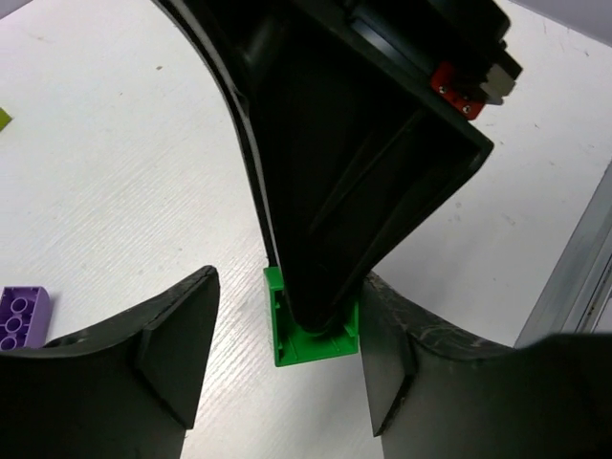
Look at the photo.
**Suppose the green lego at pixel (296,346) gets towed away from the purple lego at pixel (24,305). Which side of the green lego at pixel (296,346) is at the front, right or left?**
Right.

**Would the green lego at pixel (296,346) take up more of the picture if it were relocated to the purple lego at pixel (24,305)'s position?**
No.

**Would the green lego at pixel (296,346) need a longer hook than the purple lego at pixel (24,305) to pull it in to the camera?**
No.

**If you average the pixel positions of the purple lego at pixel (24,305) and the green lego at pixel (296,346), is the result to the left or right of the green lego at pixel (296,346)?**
Left.

